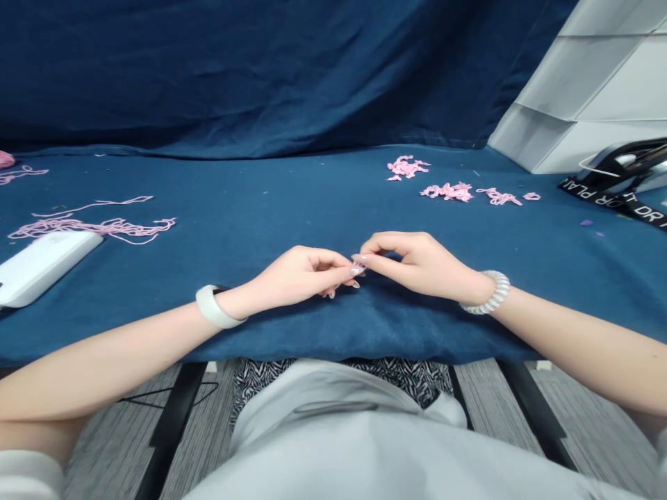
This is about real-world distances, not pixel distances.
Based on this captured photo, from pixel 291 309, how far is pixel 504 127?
76.3 centimetres

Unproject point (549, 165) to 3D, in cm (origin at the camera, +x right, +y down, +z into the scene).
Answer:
(45.9, -24.1, 46.7)

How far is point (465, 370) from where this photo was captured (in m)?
0.832

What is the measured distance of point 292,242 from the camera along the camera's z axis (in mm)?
339

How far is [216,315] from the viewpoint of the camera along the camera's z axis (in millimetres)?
196

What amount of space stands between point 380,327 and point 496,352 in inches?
4.56

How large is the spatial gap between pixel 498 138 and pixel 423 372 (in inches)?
30.12

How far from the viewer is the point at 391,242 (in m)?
0.204

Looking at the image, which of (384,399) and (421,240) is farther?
(384,399)

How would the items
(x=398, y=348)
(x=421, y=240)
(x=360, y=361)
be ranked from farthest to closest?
(x=360, y=361)
(x=398, y=348)
(x=421, y=240)

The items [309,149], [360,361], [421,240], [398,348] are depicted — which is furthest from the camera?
[309,149]

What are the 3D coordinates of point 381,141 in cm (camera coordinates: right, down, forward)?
(13.9, -42.1, 63.7)

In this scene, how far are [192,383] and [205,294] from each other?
0.809ft

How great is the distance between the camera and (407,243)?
0.197 metres

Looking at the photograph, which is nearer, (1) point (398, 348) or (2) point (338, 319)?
(1) point (398, 348)

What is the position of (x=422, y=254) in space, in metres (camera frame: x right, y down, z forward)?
(0.078, 0.005, 0.192)

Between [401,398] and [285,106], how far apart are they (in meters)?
0.756

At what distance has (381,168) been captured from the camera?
530 millimetres

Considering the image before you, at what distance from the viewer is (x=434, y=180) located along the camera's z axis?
481 mm

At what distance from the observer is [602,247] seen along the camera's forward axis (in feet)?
1.058

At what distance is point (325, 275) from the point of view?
0.700 feet

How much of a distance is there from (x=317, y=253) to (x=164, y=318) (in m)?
0.155
